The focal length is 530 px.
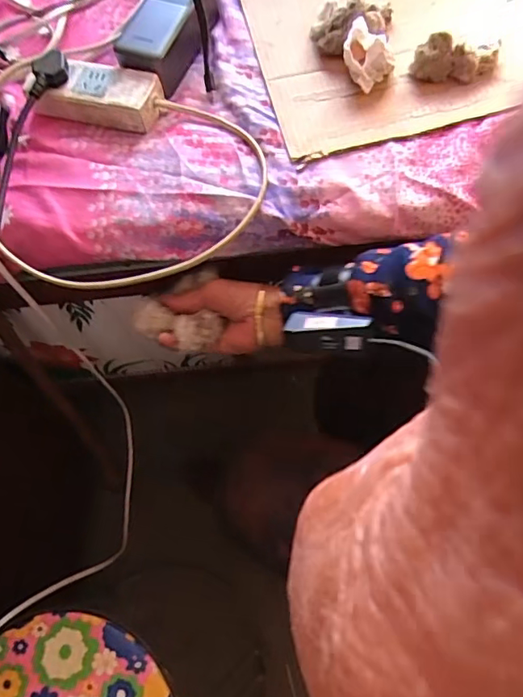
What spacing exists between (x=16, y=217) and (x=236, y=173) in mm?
207

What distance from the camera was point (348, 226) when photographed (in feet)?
1.535

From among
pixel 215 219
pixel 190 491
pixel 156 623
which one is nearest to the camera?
pixel 215 219

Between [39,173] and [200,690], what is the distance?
824 millimetres

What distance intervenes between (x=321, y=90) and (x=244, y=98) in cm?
7.5

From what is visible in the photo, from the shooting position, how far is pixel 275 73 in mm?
526

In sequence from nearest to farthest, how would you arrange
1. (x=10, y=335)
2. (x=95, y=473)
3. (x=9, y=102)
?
(x=9, y=102) → (x=10, y=335) → (x=95, y=473)

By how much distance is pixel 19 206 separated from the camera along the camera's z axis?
488mm

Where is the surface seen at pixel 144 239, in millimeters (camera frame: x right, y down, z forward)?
(-107, -99, 481)

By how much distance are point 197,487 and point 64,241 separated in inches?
26.71

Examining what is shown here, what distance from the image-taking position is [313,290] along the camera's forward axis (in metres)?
0.453

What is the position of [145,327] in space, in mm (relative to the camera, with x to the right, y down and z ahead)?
(-110, -20, 500)

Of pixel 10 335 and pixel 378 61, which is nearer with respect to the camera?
pixel 378 61

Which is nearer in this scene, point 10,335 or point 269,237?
point 269,237

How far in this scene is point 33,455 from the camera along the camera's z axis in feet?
2.383

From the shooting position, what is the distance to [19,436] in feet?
2.330

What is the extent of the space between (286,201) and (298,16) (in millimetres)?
240

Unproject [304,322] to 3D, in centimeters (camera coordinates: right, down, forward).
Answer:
(3.5, -2.1, 42.9)

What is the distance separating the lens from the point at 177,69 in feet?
1.780

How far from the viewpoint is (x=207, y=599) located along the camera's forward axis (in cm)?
94.3

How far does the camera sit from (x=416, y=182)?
0.466 meters

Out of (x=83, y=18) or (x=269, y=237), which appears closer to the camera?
(x=269, y=237)

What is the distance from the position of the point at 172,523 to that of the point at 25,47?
2.631 ft
